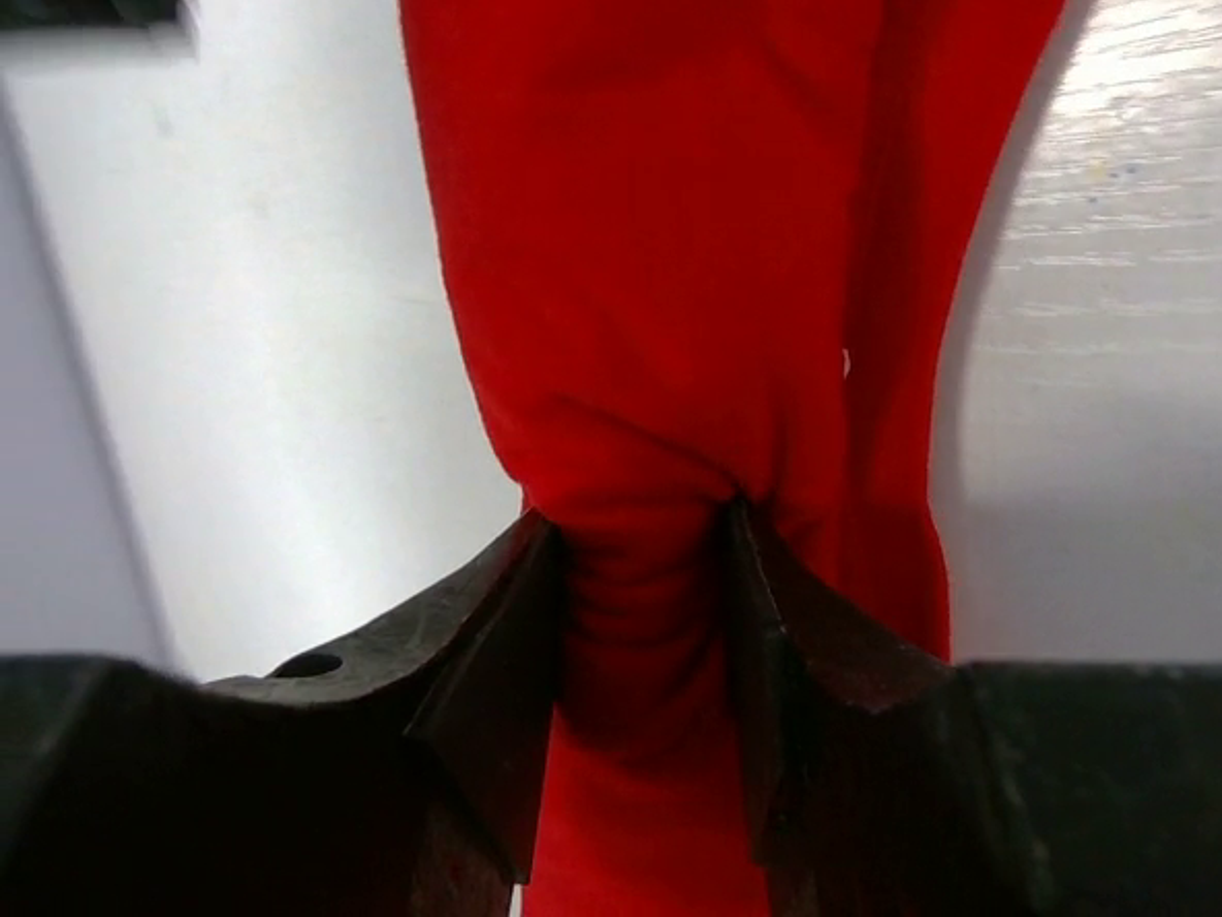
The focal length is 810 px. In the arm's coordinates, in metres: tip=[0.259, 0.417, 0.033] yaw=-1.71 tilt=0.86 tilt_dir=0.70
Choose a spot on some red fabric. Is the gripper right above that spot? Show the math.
Red fabric: pixel (713, 141)
Where the gripper would land: (727, 478)
Gap right in the picture ≈ 0.019 m
Gap up in the picture ≈ 0.065 m
Picture right, in the arm's axes = (cos(yaw), sin(yaw)) = (cos(-1.71), sin(-1.71)) = (-0.139, -0.990)
Picture up, in the arm's axes = (-sin(yaw), cos(yaw)) = (0.990, -0.139)
Move = gap right * picture right + gap up * picture up = 0.019 * (-0.139, -0.990) + 0.065 * (0.990, -0.139) = (0.062, -0.028) m
New position = tip + move = (0.259, 0.417) + (0.062, -0.028) = (0.321, 0.389) m
Distance to move = sqrt(0.062^2 + (-0.028)^2) = 0.068 m
Lined up (within 0.02 m)? 0.068 >= 0.02, so no
